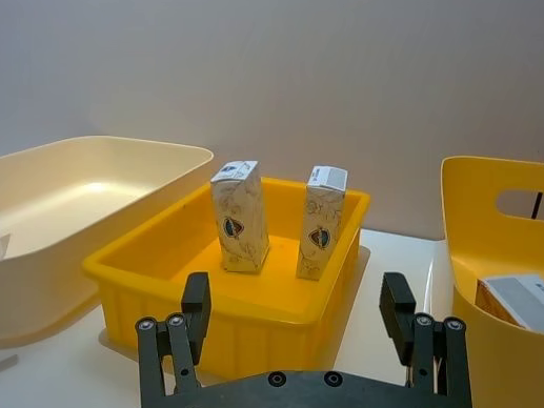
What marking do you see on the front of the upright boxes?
Each one has a dark diamond-shaped logo on a beige background with faint line drawings.
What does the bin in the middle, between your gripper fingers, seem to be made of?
It seems to be made of plastic.
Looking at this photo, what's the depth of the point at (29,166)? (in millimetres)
about 558 millimetres
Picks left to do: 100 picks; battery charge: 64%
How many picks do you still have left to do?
100 picks
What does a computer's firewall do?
It monitors network traffic and blocks connections that its rules don't allow.
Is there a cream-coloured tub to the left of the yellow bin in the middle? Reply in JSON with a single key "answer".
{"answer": "yes"}
